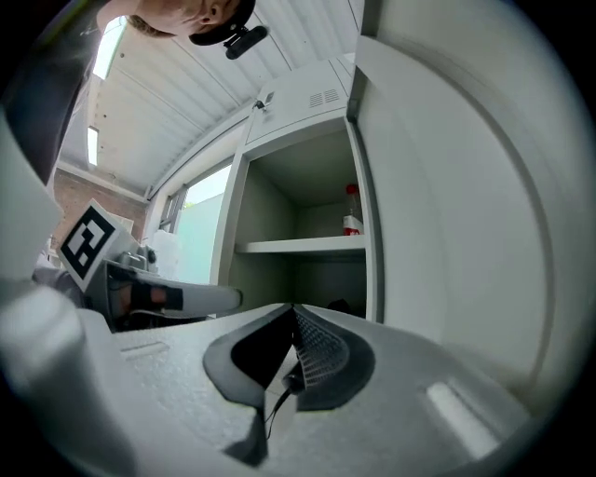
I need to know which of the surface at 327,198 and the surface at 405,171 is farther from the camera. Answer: surface at 327,198
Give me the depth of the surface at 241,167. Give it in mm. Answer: 299
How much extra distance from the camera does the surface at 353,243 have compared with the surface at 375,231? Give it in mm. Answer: 61
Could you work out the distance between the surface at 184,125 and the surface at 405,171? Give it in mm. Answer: 2607
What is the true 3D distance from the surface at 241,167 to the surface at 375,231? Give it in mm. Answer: 309
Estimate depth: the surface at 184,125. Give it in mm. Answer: 1368
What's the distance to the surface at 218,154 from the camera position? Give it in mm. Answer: 1678
